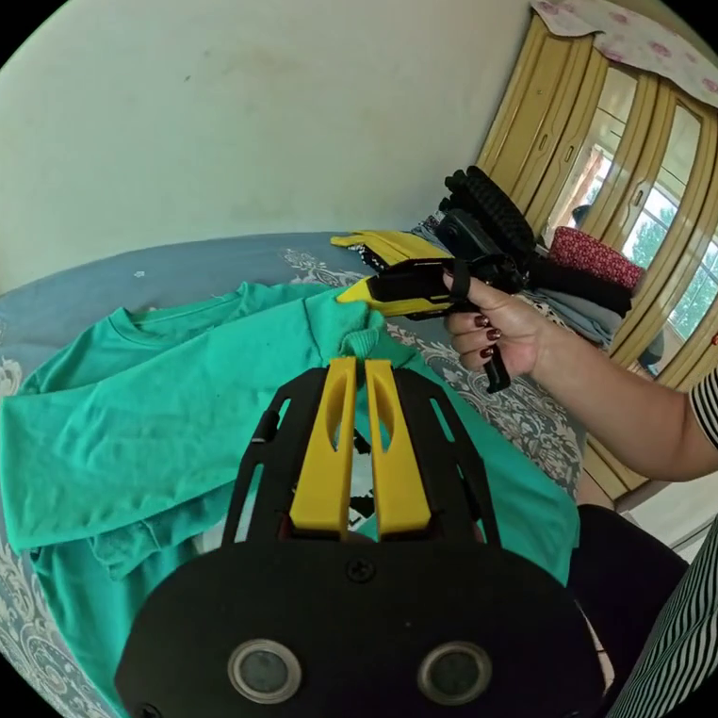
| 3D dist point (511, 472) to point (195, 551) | 44 centimeters. |
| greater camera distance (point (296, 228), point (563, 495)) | Point (296, 228). |
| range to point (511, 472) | 36 centimeters. |
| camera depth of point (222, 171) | 56 centimeters. |
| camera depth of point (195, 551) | 18 centimeters. |
